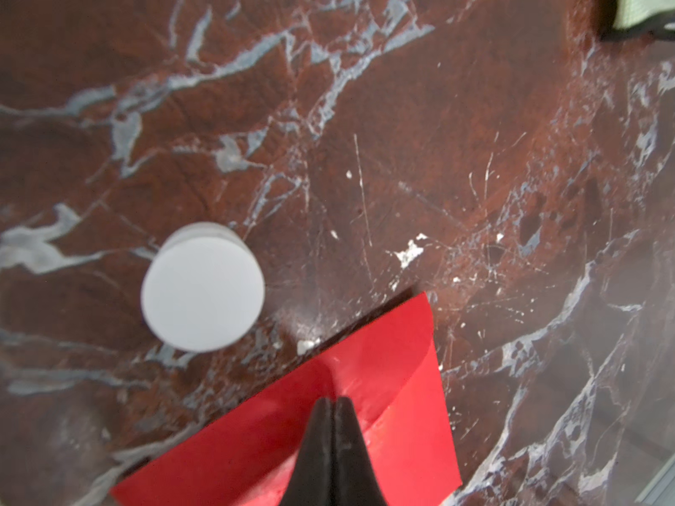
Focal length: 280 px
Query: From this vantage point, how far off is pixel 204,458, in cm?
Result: About 8 cm.
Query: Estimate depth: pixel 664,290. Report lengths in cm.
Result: The camera is 24 cm from pixel 664,290.
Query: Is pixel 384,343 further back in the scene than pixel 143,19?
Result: Yes
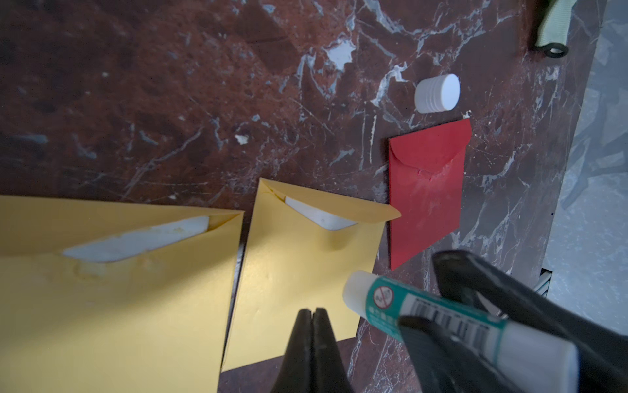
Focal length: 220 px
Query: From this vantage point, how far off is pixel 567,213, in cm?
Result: About 50 cm.
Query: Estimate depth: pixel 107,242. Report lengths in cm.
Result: The camera is 9 cm from pixel 107,242.
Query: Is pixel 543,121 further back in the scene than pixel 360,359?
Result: Yes
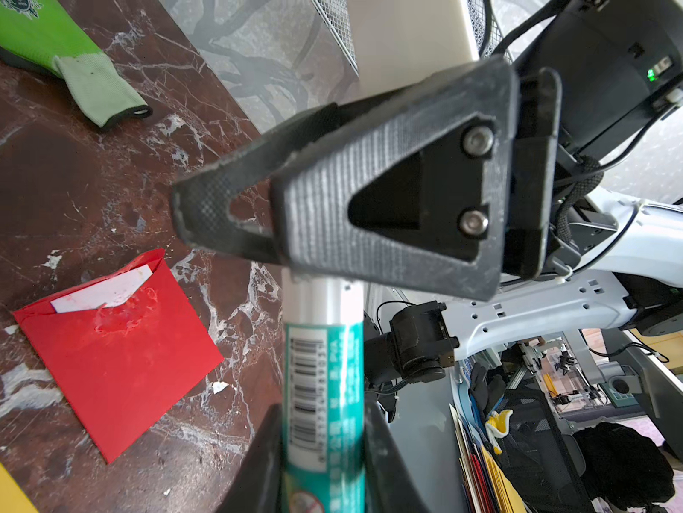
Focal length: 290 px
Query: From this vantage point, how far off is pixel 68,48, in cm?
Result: About 27 cm.
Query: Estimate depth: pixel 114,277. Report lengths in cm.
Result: The camera is 22 cm from pixel 114,277.
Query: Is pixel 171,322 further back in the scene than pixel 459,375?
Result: No
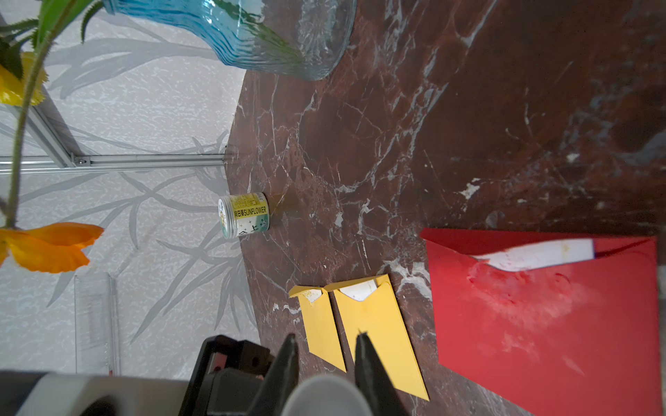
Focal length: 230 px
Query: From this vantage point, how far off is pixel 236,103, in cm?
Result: About 64 cm.
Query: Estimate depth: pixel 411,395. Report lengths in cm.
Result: The camera is 23 cm from pixel 411,395.
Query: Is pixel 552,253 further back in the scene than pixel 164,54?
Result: No
